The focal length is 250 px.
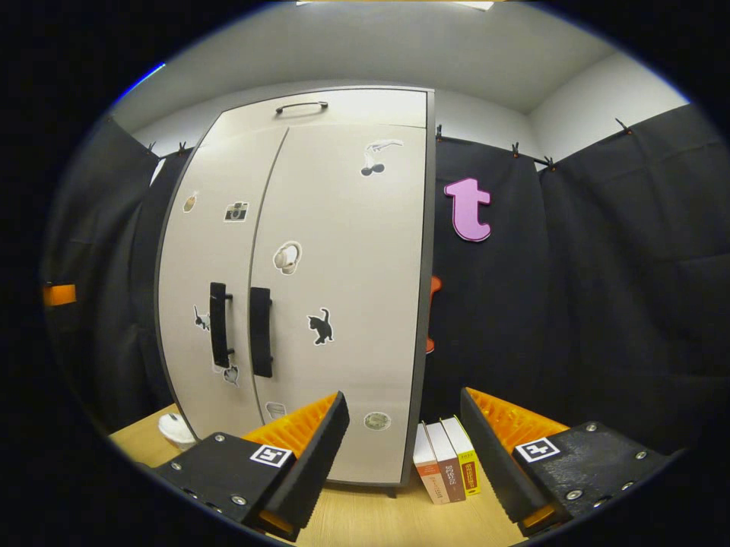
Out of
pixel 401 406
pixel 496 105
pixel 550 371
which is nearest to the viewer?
pixel 401 406

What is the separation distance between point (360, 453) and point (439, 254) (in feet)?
2.499

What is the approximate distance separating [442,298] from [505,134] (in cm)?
146.1

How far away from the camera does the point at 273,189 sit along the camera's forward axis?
1.227ft

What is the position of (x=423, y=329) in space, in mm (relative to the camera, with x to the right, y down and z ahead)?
(87, 96, 350)

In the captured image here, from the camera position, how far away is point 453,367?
0.810 metres

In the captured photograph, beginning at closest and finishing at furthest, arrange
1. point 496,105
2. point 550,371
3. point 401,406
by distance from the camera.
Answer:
point 401,406 → point 550,371 → point 496,105

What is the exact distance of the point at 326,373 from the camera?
350mm

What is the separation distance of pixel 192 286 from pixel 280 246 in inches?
7.91

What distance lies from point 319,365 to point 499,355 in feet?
2.546

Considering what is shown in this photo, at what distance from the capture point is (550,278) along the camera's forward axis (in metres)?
0.836

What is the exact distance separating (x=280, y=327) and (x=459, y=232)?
30.11 inches

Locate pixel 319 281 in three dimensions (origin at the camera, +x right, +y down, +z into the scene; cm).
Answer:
(-6.8, 1.3, 35.9)

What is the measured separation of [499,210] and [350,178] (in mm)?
795

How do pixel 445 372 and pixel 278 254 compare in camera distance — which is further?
pixel 445 372

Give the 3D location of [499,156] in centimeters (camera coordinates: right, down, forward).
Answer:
(62.9, -66.2, 92.4)

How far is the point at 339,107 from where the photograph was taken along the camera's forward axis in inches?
15.59

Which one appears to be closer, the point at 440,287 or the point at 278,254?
the point at 278,254

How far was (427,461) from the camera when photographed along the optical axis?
0.316 meters

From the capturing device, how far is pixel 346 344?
13.86 inches

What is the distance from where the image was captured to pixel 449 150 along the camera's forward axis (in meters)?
0.925

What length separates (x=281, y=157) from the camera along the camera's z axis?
1.249 feet

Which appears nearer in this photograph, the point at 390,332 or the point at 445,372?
the point at 390,332
